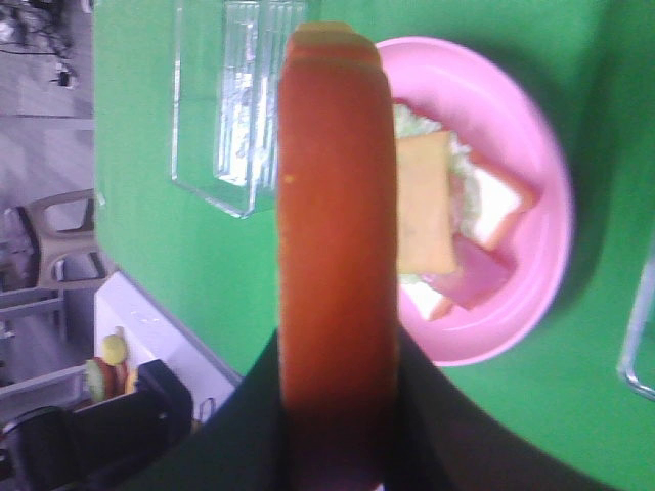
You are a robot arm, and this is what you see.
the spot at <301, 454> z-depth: 8 cm
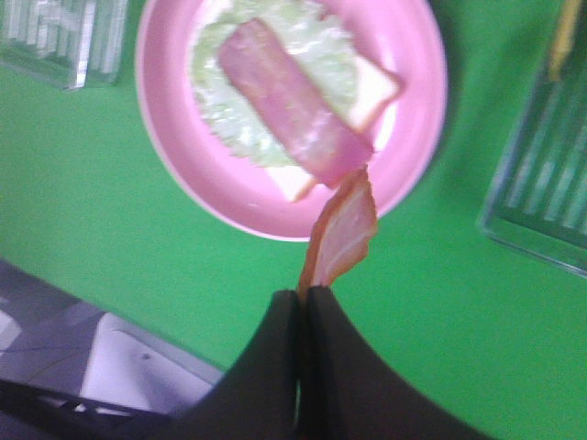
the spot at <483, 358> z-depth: 32 cm
